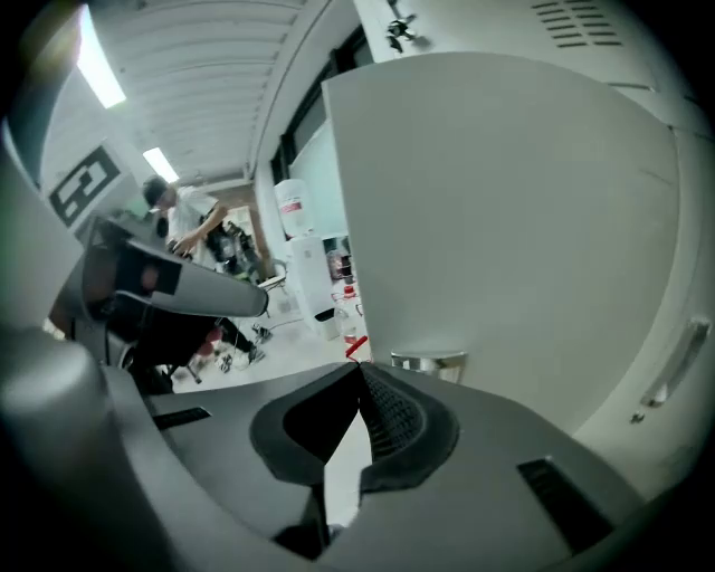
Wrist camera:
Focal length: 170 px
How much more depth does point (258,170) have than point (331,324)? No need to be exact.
1.5 m
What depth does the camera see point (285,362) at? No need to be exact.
1.2 m
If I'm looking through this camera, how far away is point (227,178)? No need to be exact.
3.1 m
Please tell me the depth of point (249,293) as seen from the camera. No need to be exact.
0.1 m
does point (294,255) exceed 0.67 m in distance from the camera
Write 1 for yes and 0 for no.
1
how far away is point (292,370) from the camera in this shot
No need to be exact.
1.1 m
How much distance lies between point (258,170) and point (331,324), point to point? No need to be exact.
3.5 m
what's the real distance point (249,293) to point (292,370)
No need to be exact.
1.3 m
